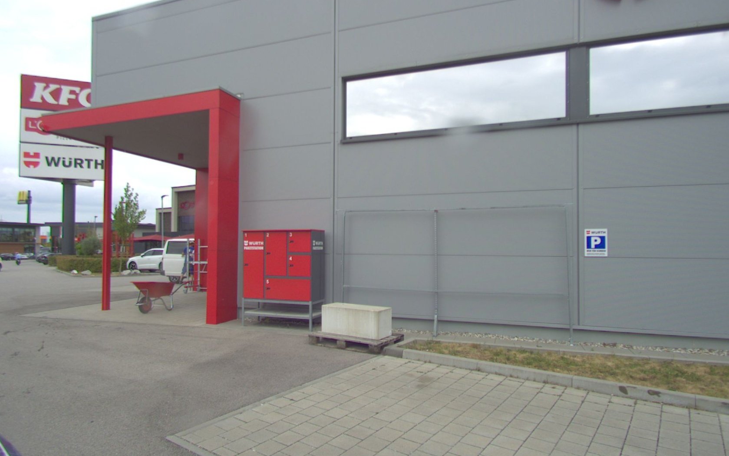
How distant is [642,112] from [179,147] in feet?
32.5

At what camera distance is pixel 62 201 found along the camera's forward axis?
46.1 m

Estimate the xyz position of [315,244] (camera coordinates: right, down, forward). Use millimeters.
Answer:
(-856, 283, 7518)

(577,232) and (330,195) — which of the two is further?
(330,195)

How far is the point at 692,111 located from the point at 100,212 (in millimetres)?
11470

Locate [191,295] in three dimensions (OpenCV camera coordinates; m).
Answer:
(-5.42, 2.06, 13.30)

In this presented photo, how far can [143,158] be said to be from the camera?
12.3 m

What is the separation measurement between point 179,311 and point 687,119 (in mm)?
10096

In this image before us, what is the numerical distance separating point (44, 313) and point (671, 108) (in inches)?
501

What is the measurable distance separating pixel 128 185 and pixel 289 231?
2583 centimetres

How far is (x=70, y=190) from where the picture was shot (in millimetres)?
46495

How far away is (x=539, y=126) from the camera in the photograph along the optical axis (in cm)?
677

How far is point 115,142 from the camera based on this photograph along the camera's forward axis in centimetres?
1065

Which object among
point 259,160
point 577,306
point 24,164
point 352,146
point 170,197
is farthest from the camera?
point 170,197

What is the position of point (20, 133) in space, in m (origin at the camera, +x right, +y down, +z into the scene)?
(-35.63, -9.43, 43.67)

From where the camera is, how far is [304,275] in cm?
725

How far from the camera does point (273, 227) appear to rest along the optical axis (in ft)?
27.0

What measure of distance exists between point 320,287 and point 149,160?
25.6ft

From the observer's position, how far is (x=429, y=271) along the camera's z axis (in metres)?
7.24

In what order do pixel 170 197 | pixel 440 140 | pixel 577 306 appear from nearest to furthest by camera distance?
pixel 577 306, pixel 440 140, pixel 170 197

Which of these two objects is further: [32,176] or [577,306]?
[32,176]

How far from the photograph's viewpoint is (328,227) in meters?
7.85

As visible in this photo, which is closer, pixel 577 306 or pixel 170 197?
pixel 577 306
